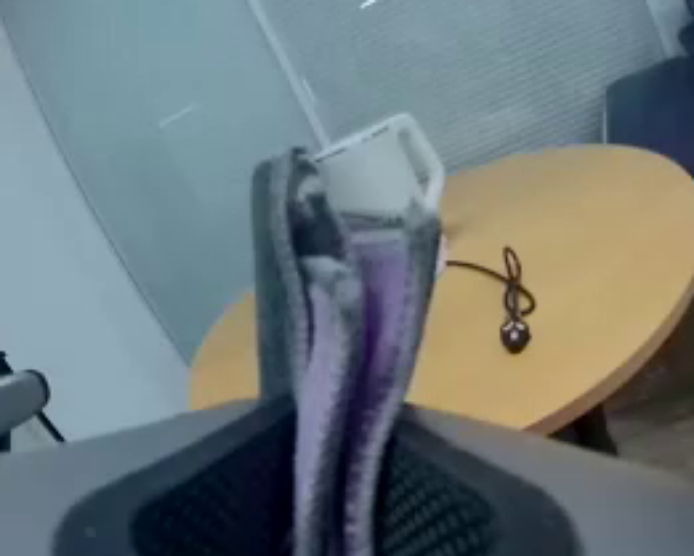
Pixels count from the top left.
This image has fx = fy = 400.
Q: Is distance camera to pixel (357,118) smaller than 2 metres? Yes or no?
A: yes
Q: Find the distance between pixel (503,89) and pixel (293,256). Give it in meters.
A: 1.193 metres
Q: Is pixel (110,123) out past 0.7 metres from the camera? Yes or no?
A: yes
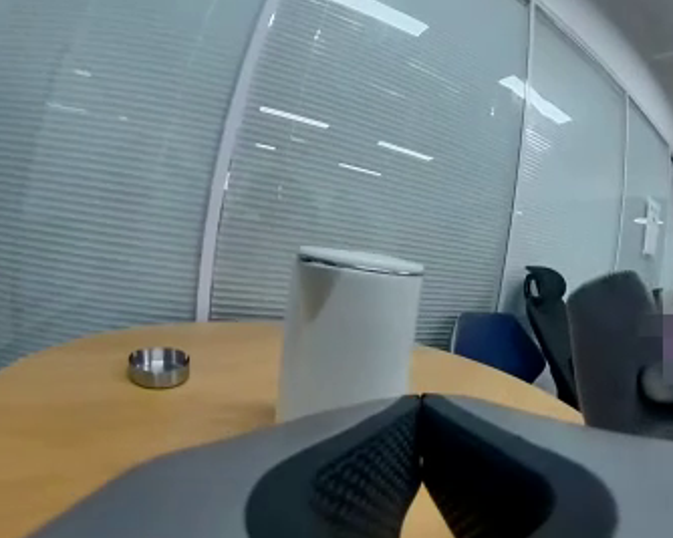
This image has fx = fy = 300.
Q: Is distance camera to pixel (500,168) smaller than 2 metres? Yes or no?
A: yes
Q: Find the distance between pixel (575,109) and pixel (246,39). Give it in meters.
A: 1.601 metres
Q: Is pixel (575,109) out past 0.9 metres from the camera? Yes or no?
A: yes
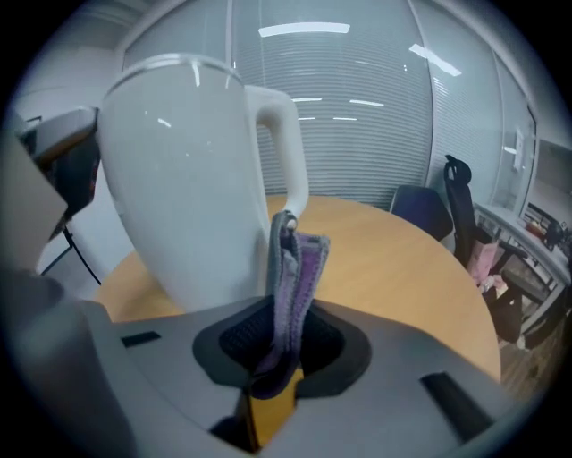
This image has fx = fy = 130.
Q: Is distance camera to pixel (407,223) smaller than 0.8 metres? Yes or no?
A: yes
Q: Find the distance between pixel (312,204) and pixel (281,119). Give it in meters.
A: 0.485 metres
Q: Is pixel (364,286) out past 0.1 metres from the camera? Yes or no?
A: yes
